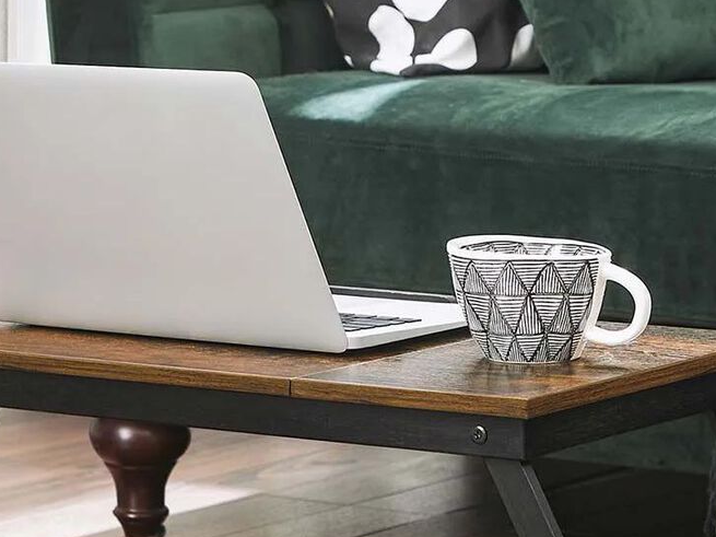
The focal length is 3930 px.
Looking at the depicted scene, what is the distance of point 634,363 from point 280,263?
0.26 m

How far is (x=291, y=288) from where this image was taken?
2.83 metres

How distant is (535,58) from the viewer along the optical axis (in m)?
4.81

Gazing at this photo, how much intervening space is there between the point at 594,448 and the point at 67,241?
1.30 meters

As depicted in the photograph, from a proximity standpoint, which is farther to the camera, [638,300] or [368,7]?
[368,7]

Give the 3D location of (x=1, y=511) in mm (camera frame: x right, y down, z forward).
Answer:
(-417, 284, 4585)

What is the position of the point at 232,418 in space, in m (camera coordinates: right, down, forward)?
(-0.09, 0.11, 2.77)

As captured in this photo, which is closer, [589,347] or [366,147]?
[589,347]

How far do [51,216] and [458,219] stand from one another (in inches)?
52.8

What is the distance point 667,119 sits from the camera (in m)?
4.11

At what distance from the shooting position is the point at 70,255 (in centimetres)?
300

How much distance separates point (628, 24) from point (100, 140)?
1.70 meters

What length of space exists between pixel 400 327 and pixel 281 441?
237cm

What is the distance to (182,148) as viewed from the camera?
283 centimetres

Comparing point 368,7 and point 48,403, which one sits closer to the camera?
point 48,403

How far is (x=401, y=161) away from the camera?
14.3 feet

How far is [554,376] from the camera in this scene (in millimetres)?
2705

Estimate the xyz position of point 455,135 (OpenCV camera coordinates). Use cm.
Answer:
(11, -15, 429)

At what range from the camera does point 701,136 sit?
401 centimetres

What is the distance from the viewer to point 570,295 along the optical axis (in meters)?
2.75

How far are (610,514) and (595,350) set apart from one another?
1825 millimetres
